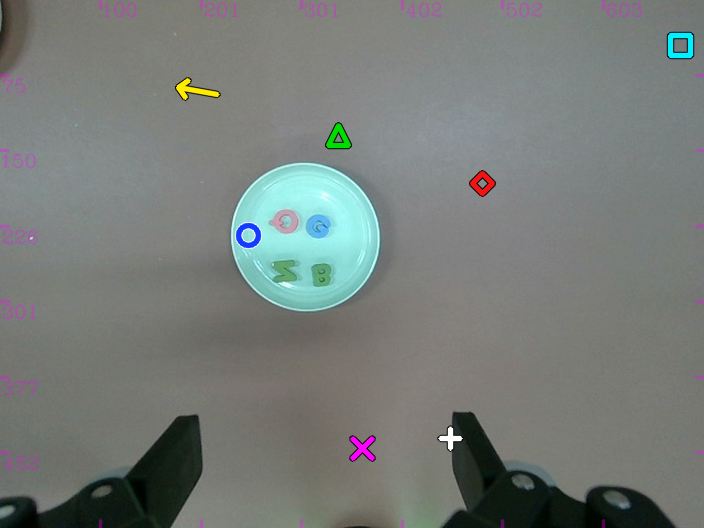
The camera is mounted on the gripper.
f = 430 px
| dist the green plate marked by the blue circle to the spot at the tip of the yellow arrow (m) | 0.216 |
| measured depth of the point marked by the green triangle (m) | 0.565 |
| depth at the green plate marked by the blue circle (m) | 0.580 |
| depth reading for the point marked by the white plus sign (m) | 0.637 |
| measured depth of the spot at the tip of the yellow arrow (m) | 0.562 |
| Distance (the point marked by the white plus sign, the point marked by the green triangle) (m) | 0.468 |
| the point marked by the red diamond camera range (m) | 0.569 |
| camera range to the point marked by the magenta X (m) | 0.646 |
